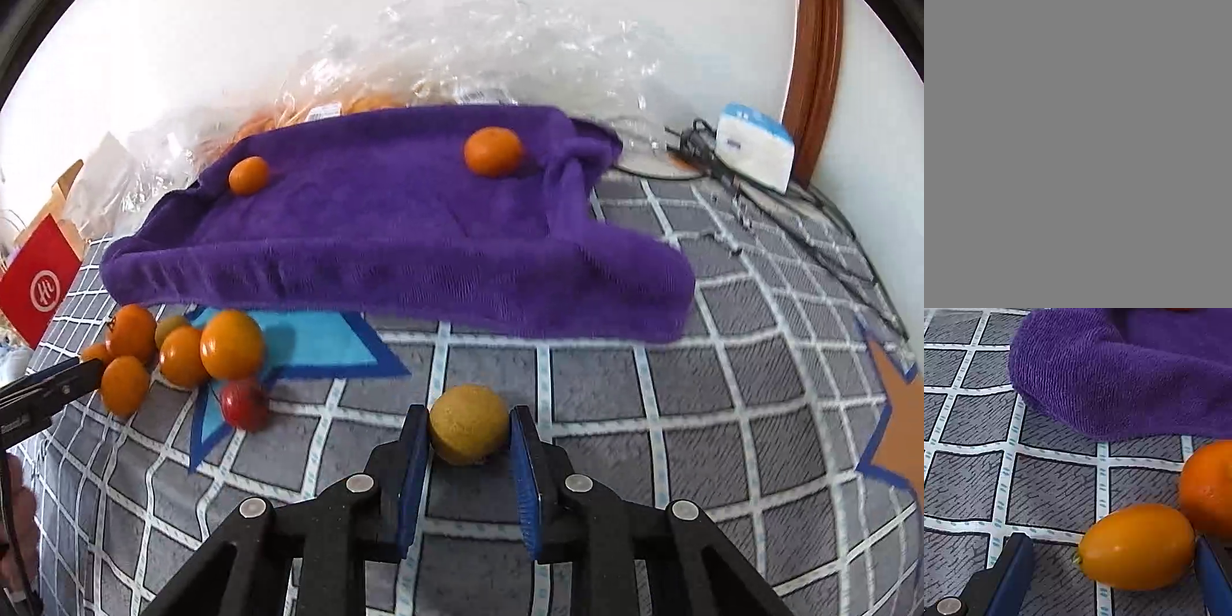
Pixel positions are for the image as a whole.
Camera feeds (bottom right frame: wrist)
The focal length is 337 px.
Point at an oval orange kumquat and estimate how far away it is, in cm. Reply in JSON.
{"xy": [1136, 547], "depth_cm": 10.5}
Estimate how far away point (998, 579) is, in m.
0.09
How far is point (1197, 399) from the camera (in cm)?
15.5
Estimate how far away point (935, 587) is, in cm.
10.8
